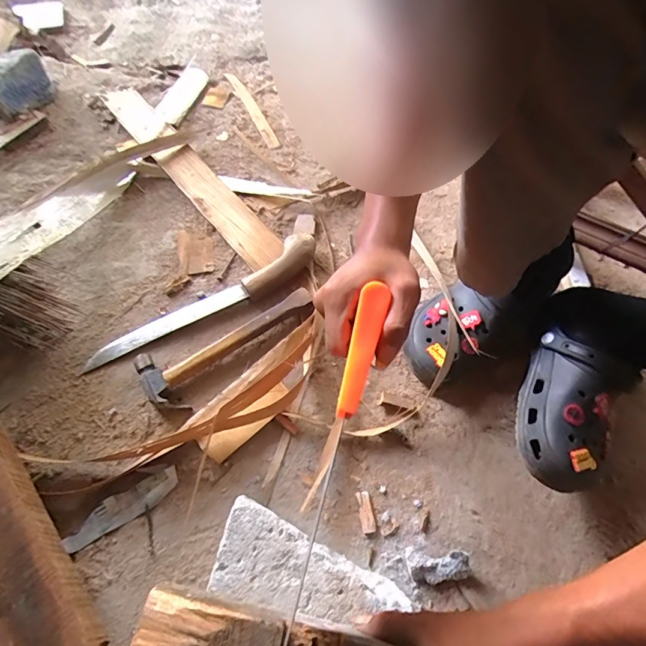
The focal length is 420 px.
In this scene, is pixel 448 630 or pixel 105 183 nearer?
pixel 448 630

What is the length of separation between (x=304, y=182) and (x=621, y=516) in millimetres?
653

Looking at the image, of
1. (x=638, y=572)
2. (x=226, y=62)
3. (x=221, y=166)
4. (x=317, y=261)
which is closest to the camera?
(x=638, y=572)

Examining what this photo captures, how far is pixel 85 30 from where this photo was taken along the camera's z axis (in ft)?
3.56

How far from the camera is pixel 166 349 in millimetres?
562

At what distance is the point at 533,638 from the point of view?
27.4cm

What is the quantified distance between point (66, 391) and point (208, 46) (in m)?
0.92

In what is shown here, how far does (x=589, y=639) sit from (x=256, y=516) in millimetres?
269

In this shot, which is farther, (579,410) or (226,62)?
(226,62)

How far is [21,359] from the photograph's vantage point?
1.844 feet

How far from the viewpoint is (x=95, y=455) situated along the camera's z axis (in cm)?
49.5

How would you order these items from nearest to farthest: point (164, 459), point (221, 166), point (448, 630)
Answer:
point (448, 630)
point (164, 459)
point (221, 166)

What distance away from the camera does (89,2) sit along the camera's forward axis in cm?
117.1

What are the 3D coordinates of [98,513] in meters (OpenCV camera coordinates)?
(-0.246, 0.209, 0.457)

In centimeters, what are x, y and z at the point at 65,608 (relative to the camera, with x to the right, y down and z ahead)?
(-21.7, 24.0, 35.1)

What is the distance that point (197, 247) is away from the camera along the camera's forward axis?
2.161ft

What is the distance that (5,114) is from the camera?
2.552 ft

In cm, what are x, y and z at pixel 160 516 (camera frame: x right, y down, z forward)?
(-17.9, 21.3, 46.1)

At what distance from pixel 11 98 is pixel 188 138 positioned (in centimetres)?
33.6

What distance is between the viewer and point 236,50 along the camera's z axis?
1030 mm

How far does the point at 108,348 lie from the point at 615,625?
57.9cm

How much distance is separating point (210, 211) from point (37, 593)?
0.54 meters

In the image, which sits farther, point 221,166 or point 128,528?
point 221,166
